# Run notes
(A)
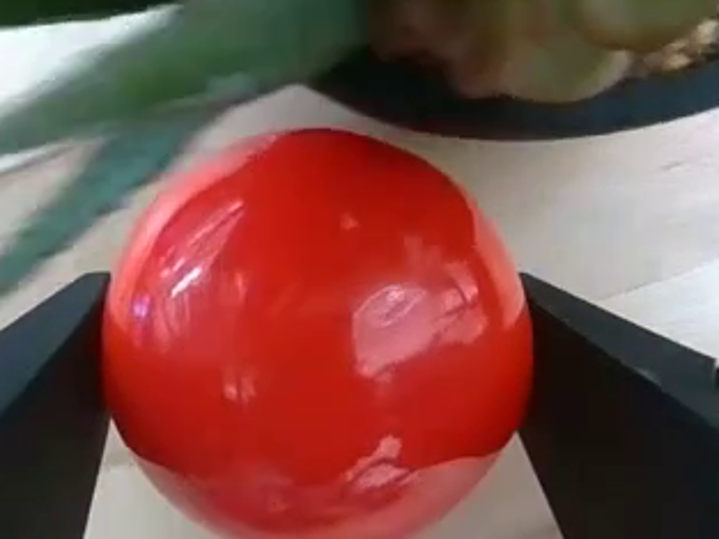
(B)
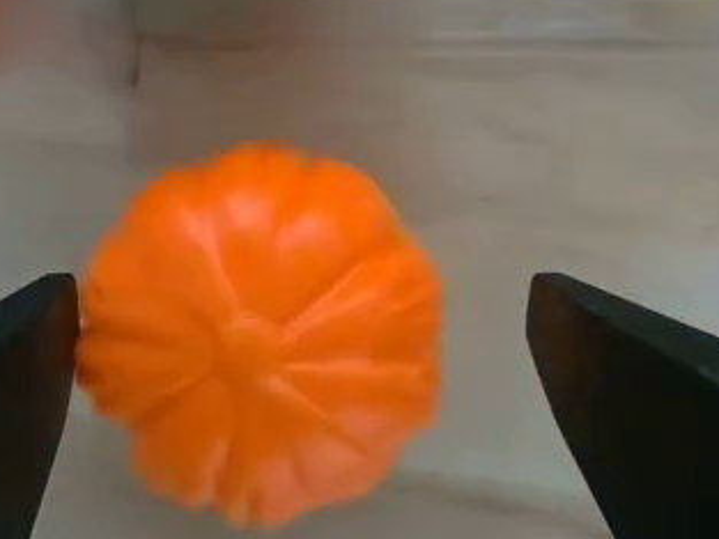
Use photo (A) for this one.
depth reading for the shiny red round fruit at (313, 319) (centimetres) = 8
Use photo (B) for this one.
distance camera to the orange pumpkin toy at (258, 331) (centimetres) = 9
